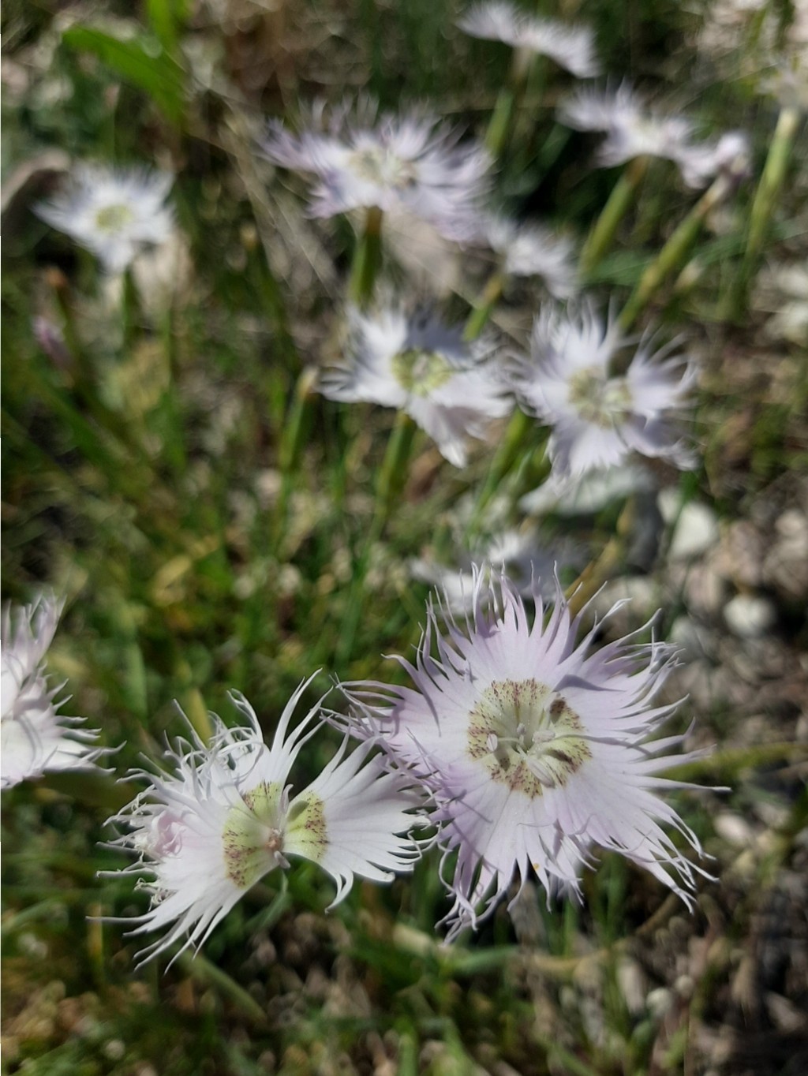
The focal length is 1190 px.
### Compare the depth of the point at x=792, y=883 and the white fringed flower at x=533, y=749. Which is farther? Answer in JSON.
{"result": "point at x=792, y=883"}

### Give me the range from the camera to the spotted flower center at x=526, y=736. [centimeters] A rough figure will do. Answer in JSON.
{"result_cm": 10}

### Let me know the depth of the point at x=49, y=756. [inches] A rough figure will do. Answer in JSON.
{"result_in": 4}

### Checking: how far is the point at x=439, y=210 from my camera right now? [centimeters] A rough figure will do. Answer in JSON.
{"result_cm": 14}

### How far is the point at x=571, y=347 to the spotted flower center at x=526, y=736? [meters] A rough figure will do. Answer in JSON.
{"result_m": 0.06}

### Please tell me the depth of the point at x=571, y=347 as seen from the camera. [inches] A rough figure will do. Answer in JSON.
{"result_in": 5}

